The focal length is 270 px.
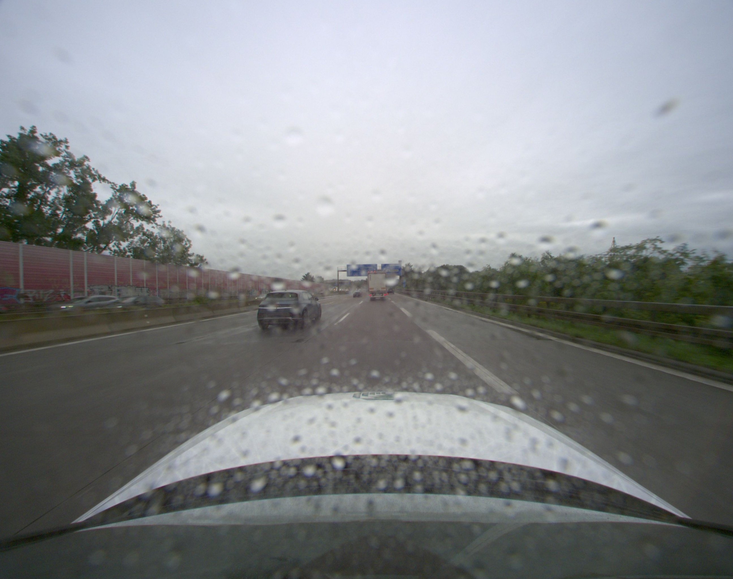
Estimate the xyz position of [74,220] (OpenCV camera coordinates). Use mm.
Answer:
(-40573, -9076, 37497)

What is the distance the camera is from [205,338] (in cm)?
902

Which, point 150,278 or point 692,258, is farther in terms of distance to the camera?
point 150,278

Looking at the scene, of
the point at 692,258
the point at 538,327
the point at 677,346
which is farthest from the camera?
the point at 692,258

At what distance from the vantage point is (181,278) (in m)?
43.3

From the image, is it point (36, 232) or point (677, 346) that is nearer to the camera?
point (677, 346)

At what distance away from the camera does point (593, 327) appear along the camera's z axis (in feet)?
26.4

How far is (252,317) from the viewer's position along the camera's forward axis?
30.3 feet

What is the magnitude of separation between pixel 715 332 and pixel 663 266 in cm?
1053

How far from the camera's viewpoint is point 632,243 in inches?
549

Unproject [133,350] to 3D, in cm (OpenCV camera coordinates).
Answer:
(-647, 169, 745)

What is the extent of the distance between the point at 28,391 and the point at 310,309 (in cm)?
836

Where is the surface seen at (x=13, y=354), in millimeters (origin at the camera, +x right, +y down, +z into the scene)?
(-9631, 1758, 7376)

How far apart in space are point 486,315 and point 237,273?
192ft

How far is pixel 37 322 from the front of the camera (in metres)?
8.80

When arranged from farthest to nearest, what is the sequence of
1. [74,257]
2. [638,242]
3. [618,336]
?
[74,257] → [638,242] → [618,336]

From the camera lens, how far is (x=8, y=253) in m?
22.9

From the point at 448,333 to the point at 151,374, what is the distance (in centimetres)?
786

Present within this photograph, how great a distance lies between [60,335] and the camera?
9247 mm

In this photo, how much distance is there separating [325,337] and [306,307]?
326 centimetres

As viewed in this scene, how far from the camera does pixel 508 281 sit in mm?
22040

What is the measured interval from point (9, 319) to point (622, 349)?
704 inches

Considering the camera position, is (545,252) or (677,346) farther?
(545,252)
